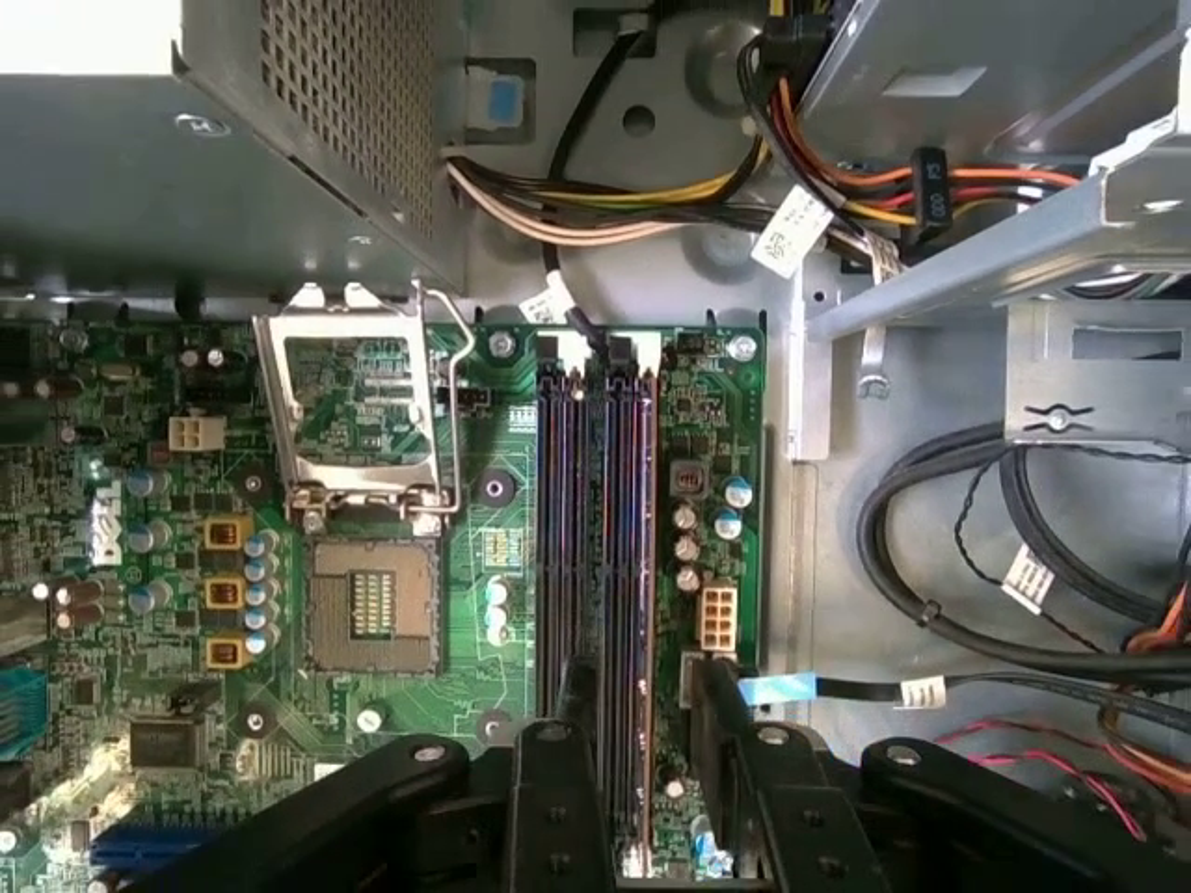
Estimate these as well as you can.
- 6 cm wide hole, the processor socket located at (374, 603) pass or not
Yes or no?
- Yes.
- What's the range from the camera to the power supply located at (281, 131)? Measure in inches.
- ~4.0 in.
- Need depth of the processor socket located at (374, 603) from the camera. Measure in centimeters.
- ~22.6 cm.
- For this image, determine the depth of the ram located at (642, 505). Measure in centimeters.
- ~21.3 cm.
